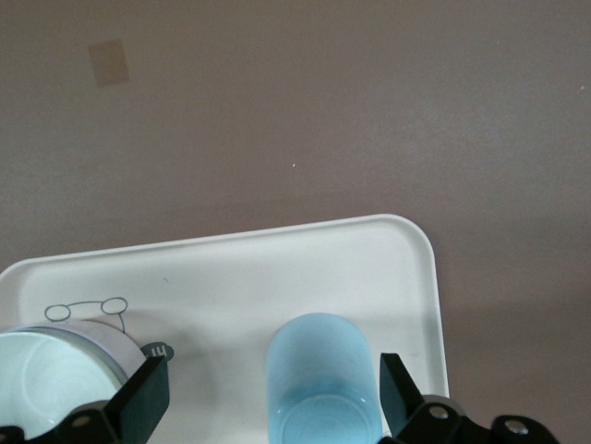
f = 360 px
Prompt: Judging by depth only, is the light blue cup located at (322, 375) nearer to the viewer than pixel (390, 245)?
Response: Yes

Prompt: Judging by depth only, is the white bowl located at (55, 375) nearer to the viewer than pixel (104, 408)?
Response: No

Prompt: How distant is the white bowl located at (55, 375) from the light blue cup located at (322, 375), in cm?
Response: 18.7cm

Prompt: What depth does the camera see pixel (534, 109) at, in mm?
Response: 248mm

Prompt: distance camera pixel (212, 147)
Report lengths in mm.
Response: 249mm

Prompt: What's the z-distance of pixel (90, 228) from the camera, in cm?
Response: 25.1cm

